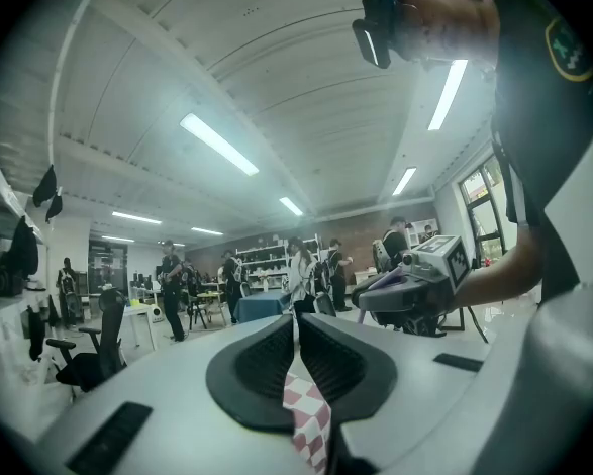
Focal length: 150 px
Can you tell how far the spot at pixel 279,156 is from the camera? Roughly is fine.
=> 2.3 m
Would you say the spot at pixel 295,203 is behind the spot at pixel 233,301, depth-wise, from the camera's view?
=> Yes
please estimate depth for the spot at pixel 390,145
Roughly is fine.
=> 2.2 m
For the spot at pixel 405,166 and the spot at pixel 174,220, which is farther from the camera?
=> The spot at pixel 174,220
